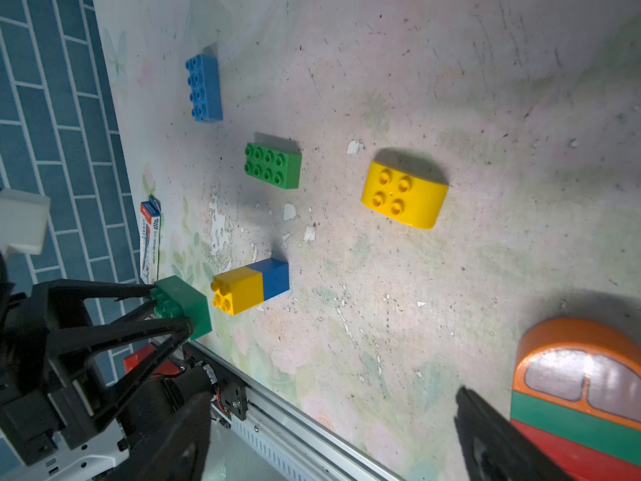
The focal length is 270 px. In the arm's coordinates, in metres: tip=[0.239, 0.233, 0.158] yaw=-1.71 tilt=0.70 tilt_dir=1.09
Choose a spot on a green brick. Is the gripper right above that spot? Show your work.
Green brick: pixel (273, 166)
Going straight down, the gripper lands at: (450, 281)
Error right in the image ≈ -0.170 m
Error up in the image ≈ 0.080 m
Image right, in the arm's axes = (cos(yaw), sin(yaw)) = (cos(-1.71), sin(-1.71)) = (-0.139, -0.990)
Image up, in the arm's axes = (-sin(yaw), cos(yaw)) = (0.990, -0.139)
Move = error right * image right + error up * image up = -0.170 * (-0.139, -0.990) + 0.080 * (0.990, -0.139) = (0.103, 0.157) m
Target = tip + move = (0.239, 0.233) + (0.103, 0.157) = (0.342, 0.390) m
Length of the move = sqrt(0.103^2 + 0.157^2) = 0.188 m
Lined up (within 0.02 m)? 0.188 >= 0.02, so no
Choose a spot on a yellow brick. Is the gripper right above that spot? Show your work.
Yellow brick: pixel (402, 196)
Going straight down, the gripper lands at: (450, 281)
Error right in the image ≈ -0.033 m
Error up in the image ≈ 0.059 m
Image right, in the arm's axes = (cos(yaw), sin(yaw)) = (cos(-1.71), sin(-1.71)) = (-0.139, -0.990)
Image up, in the arm's axes = (-sin(yaw), cos(yaw)) = (0.990, -0.139)
Move = error right * image right + error up * image up = -0.033 * (-0.139, -0.990) + 0.059 * (0.990, -0.139) = (0.063, 0.024) m
Target = tip + move = (0.239, 0.233) + (0.063, 0.024) = (0.302, 0.257) m
Length of the move = sqrt(0.063^2 + 0.024^2) = 0.067 m
Lined up (within 0.02 m)? 0.067 >= 0.02, so no
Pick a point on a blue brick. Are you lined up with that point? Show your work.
Blue brick: pixel (201, 67)
Going straight down, the gripper lands at: (450, 281)
Error right in the image ≈ -0.287 m
Error up in the image ≈ 0.185 m
Image right, in the arm's axes = (cos(yaw), sin(yaw)) = (cos(-1.71), sin(-1.71)) = (-0.139, -0.990)
Image up, in the arm's axes = (-sin(yaw), cos(yaw)) = (0.990, -0.139)
Move = error right * image right + error up * image up = -0.287 * (-0.139, -0.990) + 0.185 * (0.990, -0.139) = (0.223, 0.258) m
Target = tip + move = (0.239, 0.233) + (0.223, 0.258) = (0.462, 0.491) m
Length of the move = sqrt(0.223^2 + 0.258^2) = 0.341 m
Lined up (within 0.02 m)? 0.341 >= 0.02, so no
